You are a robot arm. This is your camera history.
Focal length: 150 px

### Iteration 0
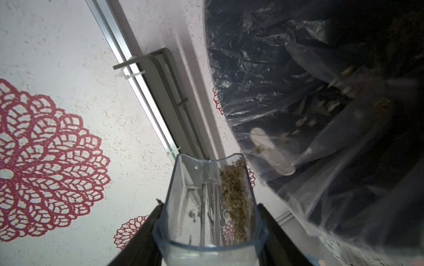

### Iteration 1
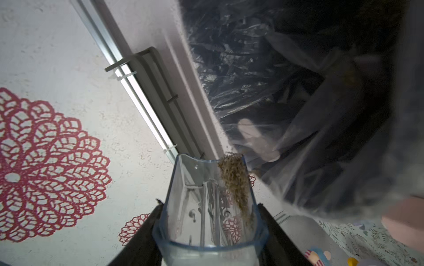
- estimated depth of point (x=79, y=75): 12.3 in.
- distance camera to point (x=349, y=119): 5.6 in.
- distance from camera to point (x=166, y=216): 3.1 in.
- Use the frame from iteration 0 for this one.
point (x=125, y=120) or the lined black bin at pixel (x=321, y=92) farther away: Point (x=125, y=120).
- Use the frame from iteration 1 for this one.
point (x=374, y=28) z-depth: 6.3 in.
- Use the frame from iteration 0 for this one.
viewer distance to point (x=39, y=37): 10.2 in.
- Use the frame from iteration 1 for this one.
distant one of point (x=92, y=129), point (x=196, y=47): Point (x=92, y=129).
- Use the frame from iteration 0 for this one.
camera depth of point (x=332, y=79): 6.5 in.
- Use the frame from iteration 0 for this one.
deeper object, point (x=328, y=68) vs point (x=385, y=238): Point (x=328, y=68).
